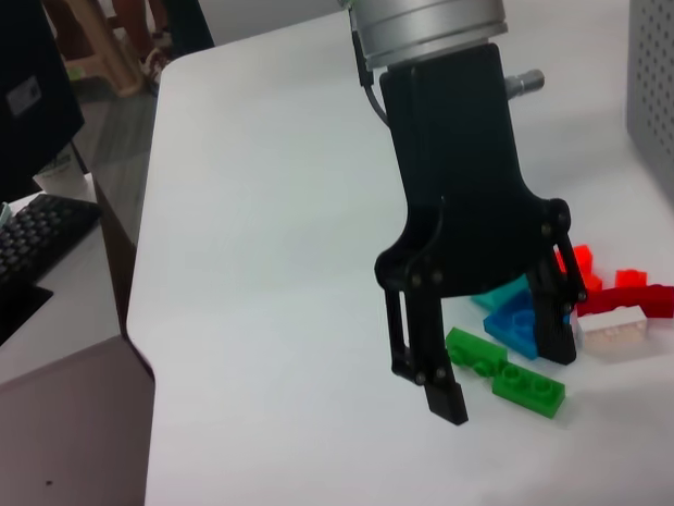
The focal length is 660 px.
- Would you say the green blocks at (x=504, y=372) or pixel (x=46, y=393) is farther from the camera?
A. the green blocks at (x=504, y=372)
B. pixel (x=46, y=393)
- B
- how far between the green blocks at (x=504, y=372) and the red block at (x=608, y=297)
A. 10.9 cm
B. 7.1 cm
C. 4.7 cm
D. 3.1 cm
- B
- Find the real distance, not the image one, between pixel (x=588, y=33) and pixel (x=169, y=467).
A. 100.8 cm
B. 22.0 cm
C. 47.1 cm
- C
